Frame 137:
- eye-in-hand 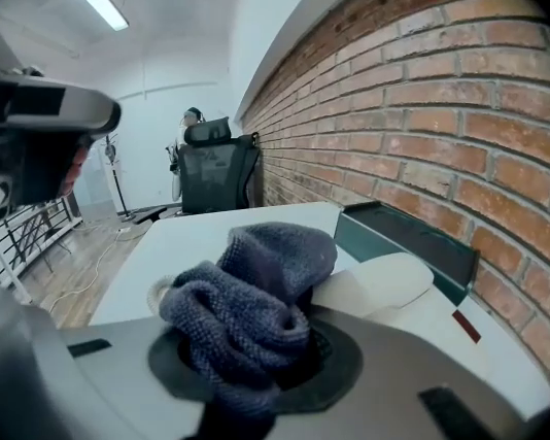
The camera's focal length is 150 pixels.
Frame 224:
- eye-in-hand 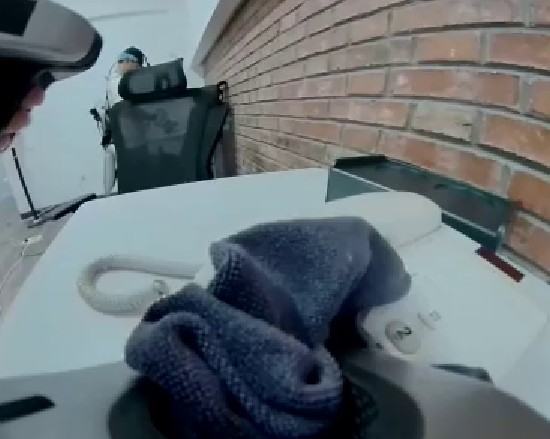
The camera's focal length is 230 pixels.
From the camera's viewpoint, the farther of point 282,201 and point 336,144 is point 336,144.
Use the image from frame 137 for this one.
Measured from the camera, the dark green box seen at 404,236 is 22.5 cm away.
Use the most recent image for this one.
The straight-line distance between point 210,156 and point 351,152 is 109.9 cm.
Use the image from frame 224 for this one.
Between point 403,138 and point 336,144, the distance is 20.5 cm.
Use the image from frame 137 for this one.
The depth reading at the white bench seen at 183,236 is 34.1 cm.
